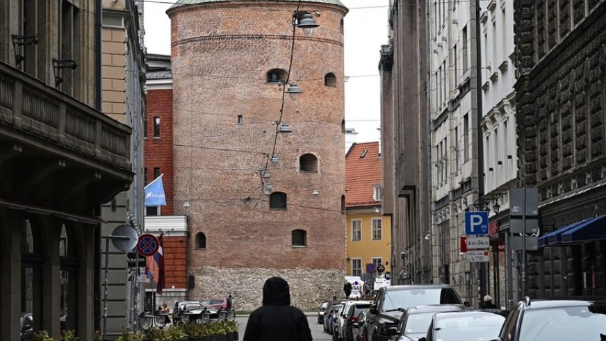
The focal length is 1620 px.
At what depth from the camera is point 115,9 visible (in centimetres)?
4058

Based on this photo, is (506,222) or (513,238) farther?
(506,222)

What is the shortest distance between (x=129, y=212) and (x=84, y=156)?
1659cm

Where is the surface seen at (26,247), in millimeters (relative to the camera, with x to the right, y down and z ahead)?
(-4831, 1346, 28145)

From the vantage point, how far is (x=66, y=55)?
32.5 metres

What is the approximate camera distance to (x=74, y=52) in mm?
32718

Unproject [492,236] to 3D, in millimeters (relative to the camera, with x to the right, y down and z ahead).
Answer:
(5345, 1863, 45851)

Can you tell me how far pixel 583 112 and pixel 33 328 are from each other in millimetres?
12120

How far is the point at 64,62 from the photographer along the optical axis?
30848 millimetres

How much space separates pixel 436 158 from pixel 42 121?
42097 millimetres

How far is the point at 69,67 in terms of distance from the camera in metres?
31.0

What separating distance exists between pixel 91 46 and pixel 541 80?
11.0 meters

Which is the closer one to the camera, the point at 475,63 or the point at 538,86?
the point at 538,86

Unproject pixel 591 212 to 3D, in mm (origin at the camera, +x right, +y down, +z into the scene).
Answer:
(5728, 829, 32343)

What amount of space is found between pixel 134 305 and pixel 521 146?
12.0m

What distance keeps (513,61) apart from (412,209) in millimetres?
37680

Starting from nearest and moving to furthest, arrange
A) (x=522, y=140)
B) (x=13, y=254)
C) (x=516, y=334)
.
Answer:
(x=516, y=334), (x=13, y=254), (x=522, y=140)

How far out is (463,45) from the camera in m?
54.3

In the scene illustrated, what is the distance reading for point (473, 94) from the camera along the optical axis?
2061 inches

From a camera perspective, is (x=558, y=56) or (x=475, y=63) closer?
(x=558, y=56)

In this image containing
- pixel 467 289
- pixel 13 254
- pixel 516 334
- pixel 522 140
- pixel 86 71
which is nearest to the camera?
pixel 516 334

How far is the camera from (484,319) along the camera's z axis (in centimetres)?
2174

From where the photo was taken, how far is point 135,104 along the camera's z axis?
2008 inches
